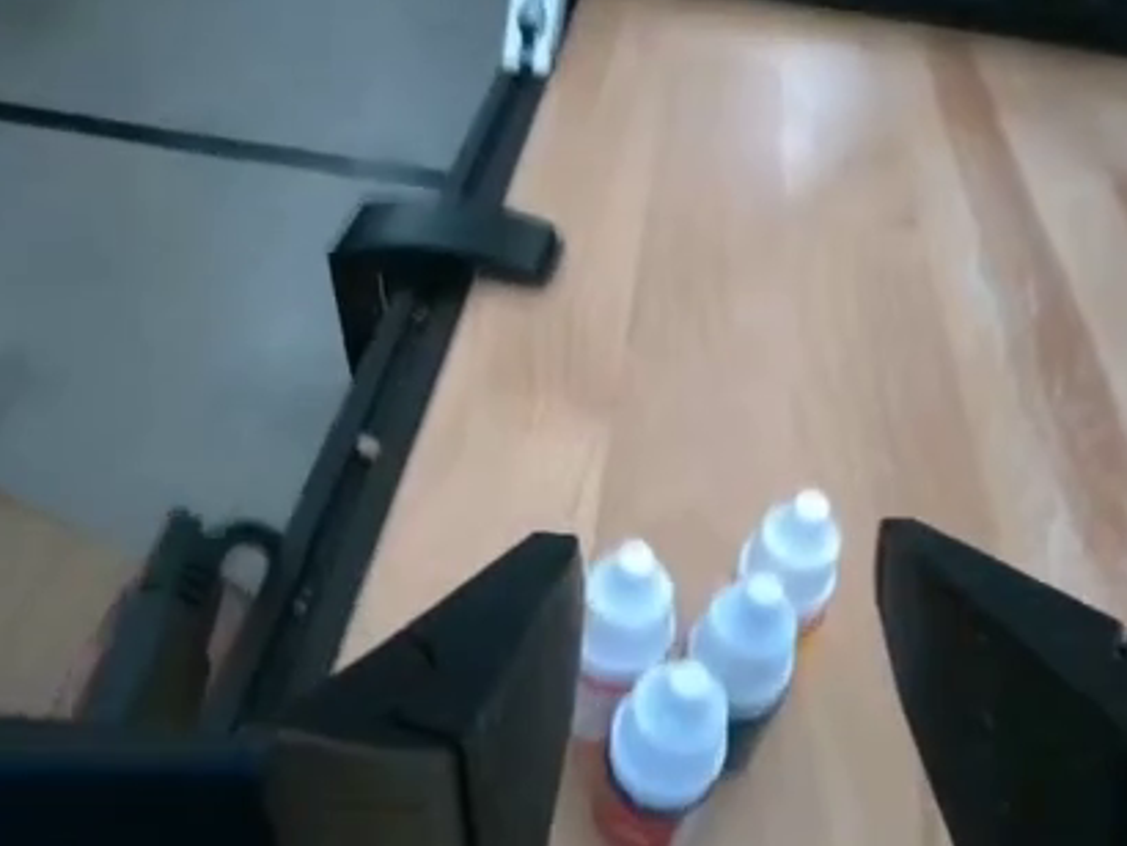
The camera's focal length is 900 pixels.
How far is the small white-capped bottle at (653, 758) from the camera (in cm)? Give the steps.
Physical size ≈ 1.7 cm
Endpoints: (609, 748), (718, 775)
Apparent size = √((718 - 609)² + (775 - 748)²) = 112 px
Depth = focal length · physical size / apparent size = 900 · 1.7 / 112 = 13.7 cm
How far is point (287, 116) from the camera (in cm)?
179.9
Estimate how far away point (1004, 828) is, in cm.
7.7
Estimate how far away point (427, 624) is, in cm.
7.5
